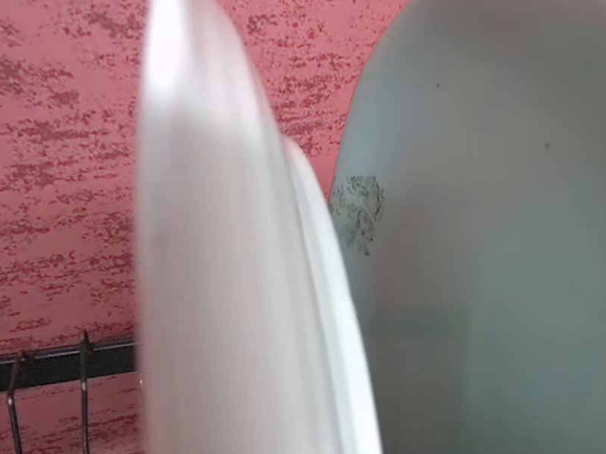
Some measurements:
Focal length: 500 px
Please compute the straight-line distance between the spot at [40, 19] and the spot at [113, 274]. [cm]
15.9 cm
What is the depth value of the spot at [301, 21], in cm?
34.2 cm
Tell me how far it is between the spot at [301, 21] and the spot at [91, 133]. [cm]
14.8 cm
Find the distance between the spot at [91, 133] and the camera. [cm]
33.7 cm
What's the length of the vector from the spot at [137, 6] to the spot at [75, 304], in cm?
20.0 cm
Estimate the distance from the camera to the spot at [137, 6]. [cm]
31.3 cm
The spot at [40, 19] is how far from the camera, in cm?
30.3 cm
How far is the spot at [113, 274] from where the picture was taken, in cm?
38.4 cm
